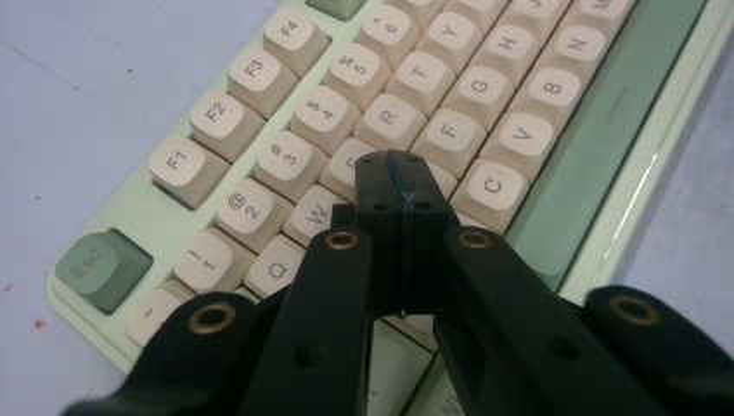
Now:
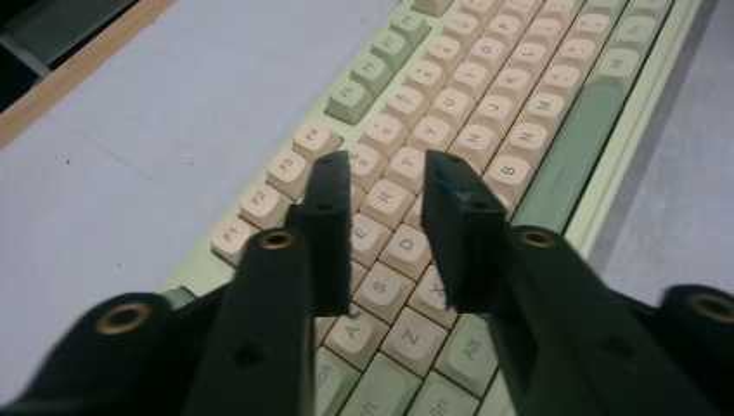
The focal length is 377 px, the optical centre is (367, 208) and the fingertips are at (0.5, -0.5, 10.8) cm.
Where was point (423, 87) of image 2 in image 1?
out of view
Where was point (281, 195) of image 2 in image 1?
[247, 109]
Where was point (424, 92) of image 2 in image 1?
out of view
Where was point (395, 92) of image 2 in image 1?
out of view
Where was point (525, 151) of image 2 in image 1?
[575, 63]
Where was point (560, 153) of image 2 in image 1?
[621, 67]
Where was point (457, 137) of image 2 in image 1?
[484, 42]
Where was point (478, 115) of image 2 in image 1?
[514, 11]
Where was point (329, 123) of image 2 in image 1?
[313, 16]
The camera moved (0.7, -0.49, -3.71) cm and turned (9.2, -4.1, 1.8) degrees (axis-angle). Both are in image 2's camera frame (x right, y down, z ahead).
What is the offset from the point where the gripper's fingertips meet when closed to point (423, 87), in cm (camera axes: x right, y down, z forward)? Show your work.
In image 1: out of view, so can't triangulate
Depth ≈ 17.9 cm
Right of the camera = (x - centre x) · depth / focal length = (423 - 367) · 17.9 / 377 = 2.7 cm
Down from the camera = (y - centre y) · depth / focal length = (87 - 208) · 17.9 / 377 = -5.7 cm
From the fingertips = (right, down, depth) - fingertips = (2.7, -5.7, 17.9) - (0.5, -0.5, 10.8) = (2.2, -5.2, 7.1) cm
If I closed now, would that point be between the fingertips? no
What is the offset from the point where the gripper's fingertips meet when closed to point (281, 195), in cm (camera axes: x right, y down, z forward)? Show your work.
In image 1: (247, 109)
Lens distortion: small
With the camera's turn undone = (247, 109) rotated by (-9.2, 4.1, -1.8) degrees = (277, 176)
Disparity in y = 176 - 195 = -19 px
Pixels from centre = 176 - 208 = -32 px
Depth = (focal length · move down - pixels from centre · move ahead) / disparity = (377 · (-0.49) - (-32) · (-3.71)) / (-19) = (-184.73 - 118.72) / (-19) = -303.45 / (-19) = 16.0 cm
Right of the camera = (x - centre x) · depth / focal length = (281 - 367) · 16.0 / 377 = -3.6 cm
Down from the camera = (y - centre y) · depth / focal length = (195 - 208) · 16.0 / 377 = -0.6 cm
From the fingertips = (right, down, depth) - fingertips = (-3.6, -0.6, 16.0) - (0.5, -0.5, 10.8) = (-4.1, -0.1, 5.2) cm
If I closed now, would that point be between the fingertips? no
